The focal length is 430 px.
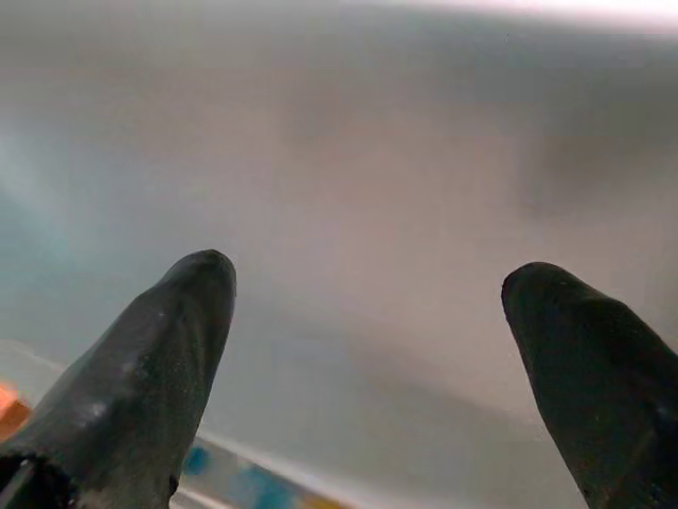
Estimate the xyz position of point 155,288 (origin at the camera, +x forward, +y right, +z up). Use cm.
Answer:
(7.4, -3.2, -0.7)

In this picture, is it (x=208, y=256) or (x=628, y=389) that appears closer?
(x=628, y=389)

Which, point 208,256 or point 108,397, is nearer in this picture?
point 108,397

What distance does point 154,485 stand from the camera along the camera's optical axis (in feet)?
0.205

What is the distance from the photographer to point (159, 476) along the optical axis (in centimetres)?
6.3

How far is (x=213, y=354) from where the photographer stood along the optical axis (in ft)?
0.271

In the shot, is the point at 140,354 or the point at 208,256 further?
the point at 208,256

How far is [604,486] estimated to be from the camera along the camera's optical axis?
6.6 cm

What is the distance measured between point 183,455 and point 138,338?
0.025 meters

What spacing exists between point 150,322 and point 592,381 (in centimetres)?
6.9

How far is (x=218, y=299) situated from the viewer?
8.5 cm

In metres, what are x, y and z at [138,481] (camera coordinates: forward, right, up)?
(0.057, -0.027, -0.032)

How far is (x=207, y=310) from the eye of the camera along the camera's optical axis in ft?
0.254

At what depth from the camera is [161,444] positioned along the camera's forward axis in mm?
62

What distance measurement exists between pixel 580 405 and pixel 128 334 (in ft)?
0.239

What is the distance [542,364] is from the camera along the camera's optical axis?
0.269 ft

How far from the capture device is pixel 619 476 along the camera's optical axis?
6.2 centimetres

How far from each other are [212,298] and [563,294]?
66 mm

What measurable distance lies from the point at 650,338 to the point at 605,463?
21mm

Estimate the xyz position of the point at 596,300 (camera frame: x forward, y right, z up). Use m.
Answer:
(0.074, 0.045, -0.009)
